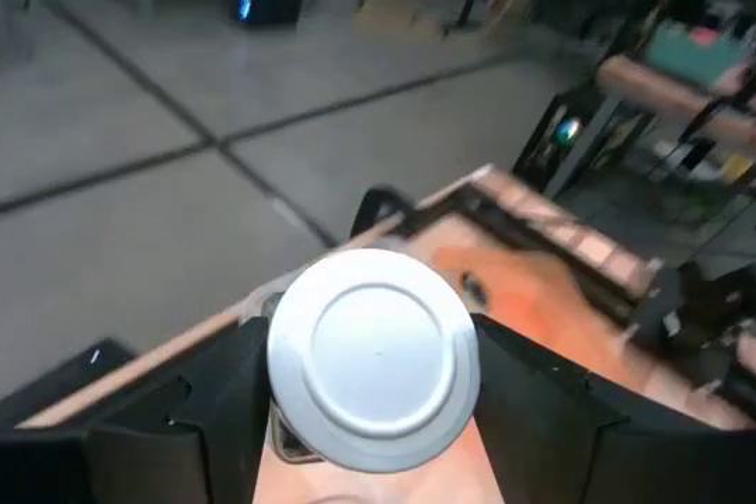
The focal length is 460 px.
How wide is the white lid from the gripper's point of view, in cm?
4.4 cm
